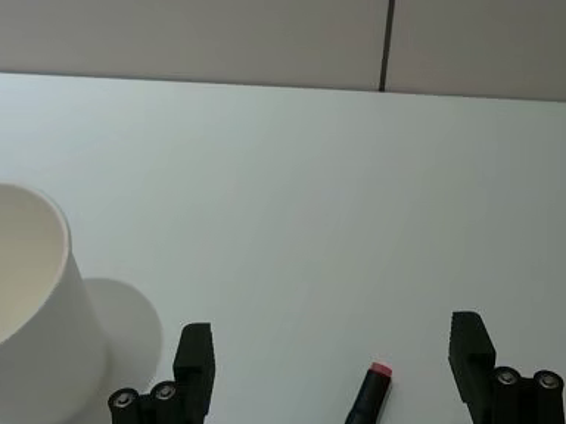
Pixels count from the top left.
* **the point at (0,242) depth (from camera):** 29.0 centimetres
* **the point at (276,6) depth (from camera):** 40.7 centimetres
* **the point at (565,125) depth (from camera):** 43.6 centimetres
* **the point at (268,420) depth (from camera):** 31.7 centimetres
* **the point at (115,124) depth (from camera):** 45.6 centimetres
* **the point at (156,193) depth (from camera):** 41.3 centimetres
